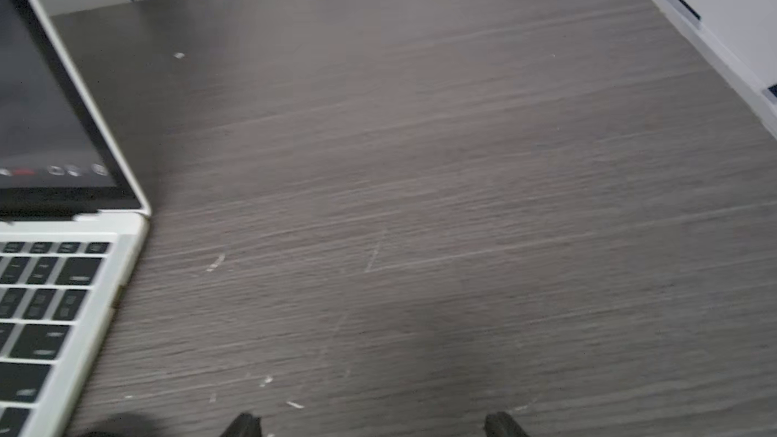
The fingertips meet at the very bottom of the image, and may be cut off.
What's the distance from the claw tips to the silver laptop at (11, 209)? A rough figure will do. 28cm
